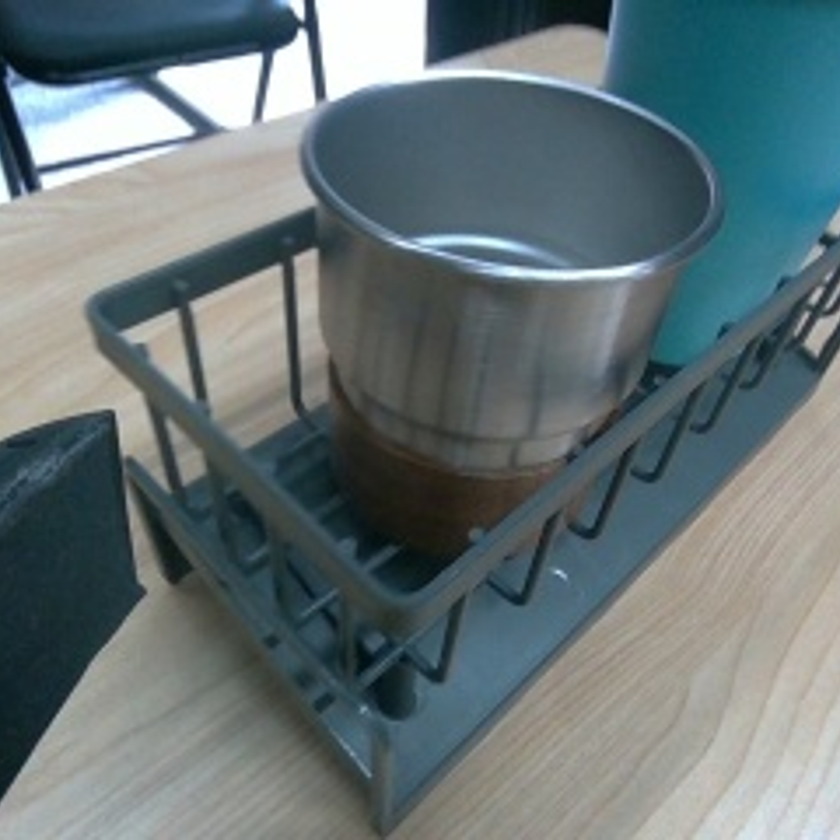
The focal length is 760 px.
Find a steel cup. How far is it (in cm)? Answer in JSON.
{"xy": [505, 299], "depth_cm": 11.8}
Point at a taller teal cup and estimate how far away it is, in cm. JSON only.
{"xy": [775, 141], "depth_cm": 17.2}
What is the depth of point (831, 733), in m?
0.204
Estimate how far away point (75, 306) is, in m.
0.301
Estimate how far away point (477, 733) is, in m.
0.187
